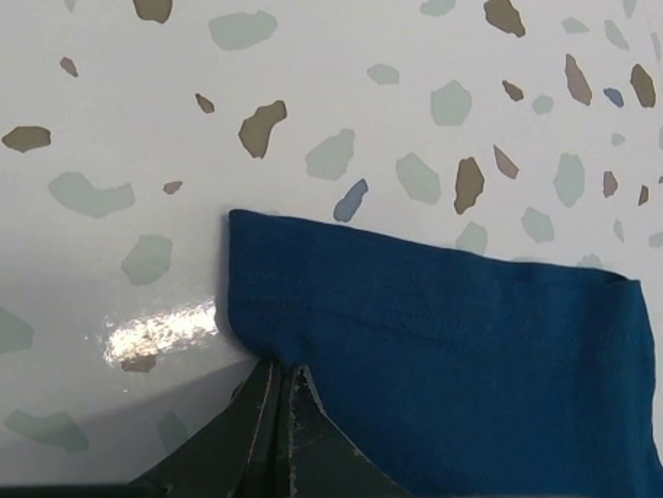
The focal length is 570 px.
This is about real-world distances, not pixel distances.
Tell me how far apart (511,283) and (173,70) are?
0.125 metres

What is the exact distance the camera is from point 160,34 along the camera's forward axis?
0.152m

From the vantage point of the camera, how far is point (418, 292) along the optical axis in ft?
0.572

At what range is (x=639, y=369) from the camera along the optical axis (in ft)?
0.685

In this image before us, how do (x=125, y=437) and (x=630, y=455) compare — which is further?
(x=630, y=455)

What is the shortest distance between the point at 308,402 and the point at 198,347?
0.148 feet

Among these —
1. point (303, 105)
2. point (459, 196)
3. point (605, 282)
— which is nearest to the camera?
point (303, 105)

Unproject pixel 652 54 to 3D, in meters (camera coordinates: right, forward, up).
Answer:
(0.138, 0.251, 0.084)

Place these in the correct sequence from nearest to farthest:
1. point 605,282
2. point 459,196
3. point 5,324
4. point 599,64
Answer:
point 5,324 < point 459,196 < point 605,282 < point 599,64

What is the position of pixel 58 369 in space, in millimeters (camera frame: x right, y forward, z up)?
(-64, 128, -28)

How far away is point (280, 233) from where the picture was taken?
0.157 metres

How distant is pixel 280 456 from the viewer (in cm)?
8.5

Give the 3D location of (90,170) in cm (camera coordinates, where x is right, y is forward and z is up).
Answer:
(-5.9, 13.8, 1.9)

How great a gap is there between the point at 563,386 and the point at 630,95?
0.418ft

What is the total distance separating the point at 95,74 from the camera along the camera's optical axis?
0.142 meters

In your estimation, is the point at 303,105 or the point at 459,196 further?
the point at 459,196

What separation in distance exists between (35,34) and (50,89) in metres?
0.014

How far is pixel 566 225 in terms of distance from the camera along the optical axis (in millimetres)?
212

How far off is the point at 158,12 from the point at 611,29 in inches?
7.33

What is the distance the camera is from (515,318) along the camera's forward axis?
7.50 inches

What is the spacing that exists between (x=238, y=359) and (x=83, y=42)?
8.9 cm

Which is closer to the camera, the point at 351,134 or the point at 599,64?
the point at 351,134

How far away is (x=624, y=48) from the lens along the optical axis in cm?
24.3
